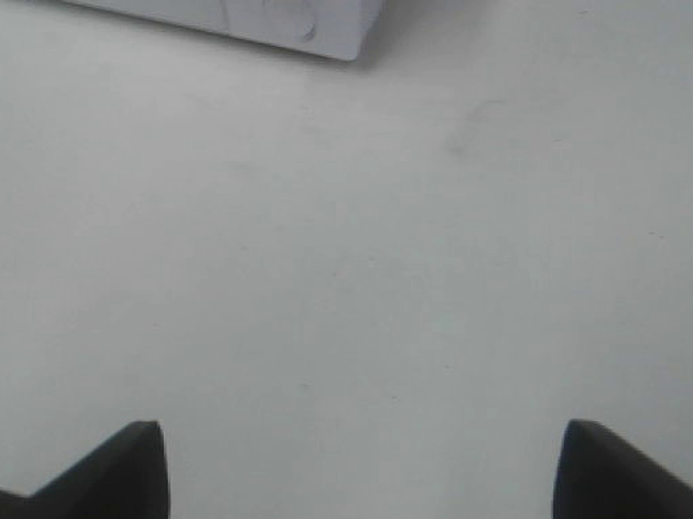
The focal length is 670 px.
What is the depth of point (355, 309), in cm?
40.0
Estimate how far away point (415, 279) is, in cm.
40.9
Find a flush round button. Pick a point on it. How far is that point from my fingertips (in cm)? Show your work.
Where the fingertips would meet: at (358, 470), depth ~ 12.0 cm
Flush round button: at (301, 27), depth ~ 44.5 cm
Ahead = object depth - fingertip depth = 44.5 - 12.0 = 32.5 cm
Right of the fingertips ~ -3.7 cm
Down from the fingertips ~ -20.9 cm
Total distance = sqrt(ahead**2 + right**2 + down**2) = sqrt(32.5**2 + (-3.7)**2 + (-20.9)**2) = 38.8 cm
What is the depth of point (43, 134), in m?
0.453
